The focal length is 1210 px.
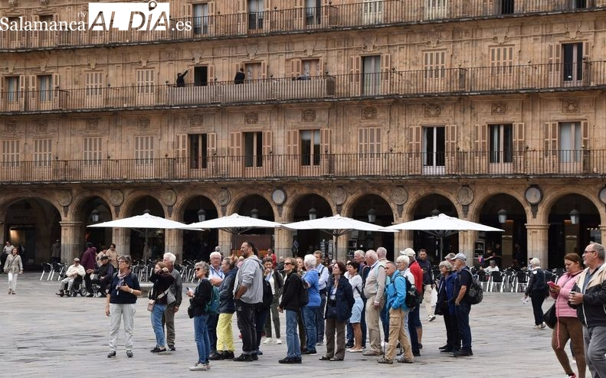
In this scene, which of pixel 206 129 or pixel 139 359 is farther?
pixel 206 129

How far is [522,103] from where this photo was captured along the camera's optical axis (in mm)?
43938

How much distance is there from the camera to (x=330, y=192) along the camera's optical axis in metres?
47.2

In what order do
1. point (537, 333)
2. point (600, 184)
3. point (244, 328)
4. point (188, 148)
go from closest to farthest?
1. point (244, 328)
2. point (537, 333)
3. point (600, 184)
4. point (188, 148)

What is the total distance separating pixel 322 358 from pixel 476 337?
5.29 meters

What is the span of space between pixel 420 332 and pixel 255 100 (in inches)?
1124

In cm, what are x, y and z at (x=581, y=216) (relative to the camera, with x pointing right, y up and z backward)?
(1055, -103, -4559)

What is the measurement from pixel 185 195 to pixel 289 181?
501cm

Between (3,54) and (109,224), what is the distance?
1721 cm

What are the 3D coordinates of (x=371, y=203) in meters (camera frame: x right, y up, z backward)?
(2.76, -0.61, -48.84)

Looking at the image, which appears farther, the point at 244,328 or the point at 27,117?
the point at 27,117

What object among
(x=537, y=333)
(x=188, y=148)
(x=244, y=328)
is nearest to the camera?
(x=244, y=328)

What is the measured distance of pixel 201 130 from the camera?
49719 mm

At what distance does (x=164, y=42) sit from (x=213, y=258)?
104 feet

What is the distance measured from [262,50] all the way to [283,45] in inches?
36.4

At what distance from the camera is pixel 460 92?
44.4 m

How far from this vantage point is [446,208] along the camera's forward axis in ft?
156

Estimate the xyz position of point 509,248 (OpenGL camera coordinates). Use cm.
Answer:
(803, -231, -4681)

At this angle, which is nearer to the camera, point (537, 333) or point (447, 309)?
point (447, 309)

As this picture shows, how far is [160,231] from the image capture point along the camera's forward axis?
52.4m

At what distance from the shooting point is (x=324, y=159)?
47.1 m

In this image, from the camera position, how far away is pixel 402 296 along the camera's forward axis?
1855 centimetres

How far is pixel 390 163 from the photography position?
45938 mm
